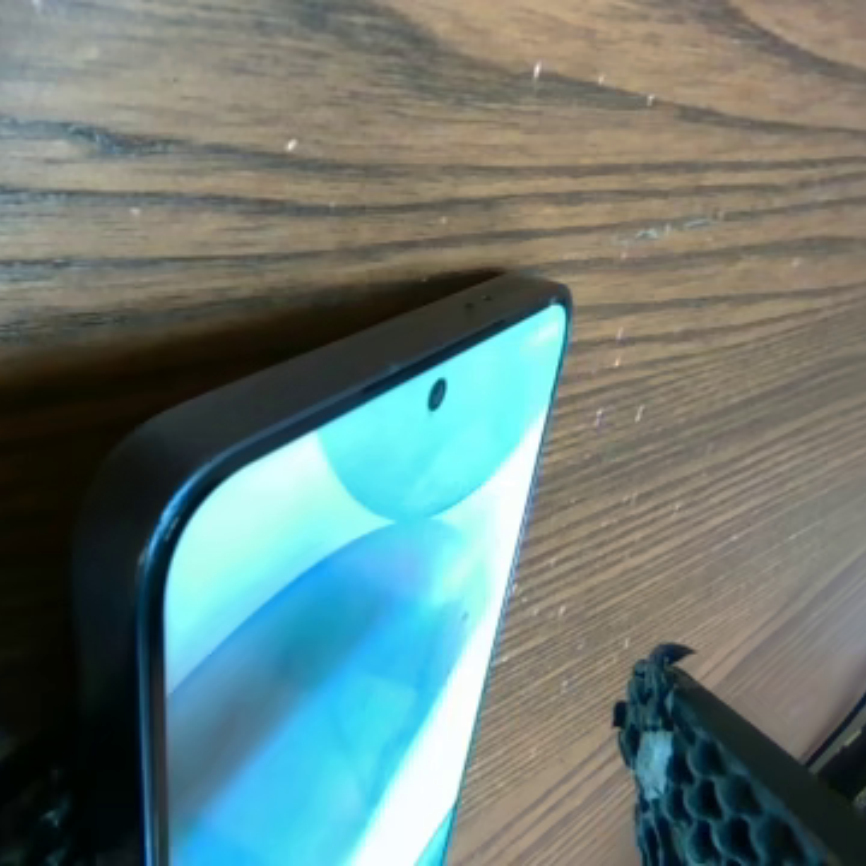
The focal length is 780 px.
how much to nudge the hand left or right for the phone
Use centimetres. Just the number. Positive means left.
0.5

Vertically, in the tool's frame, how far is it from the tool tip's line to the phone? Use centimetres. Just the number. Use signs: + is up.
3.4

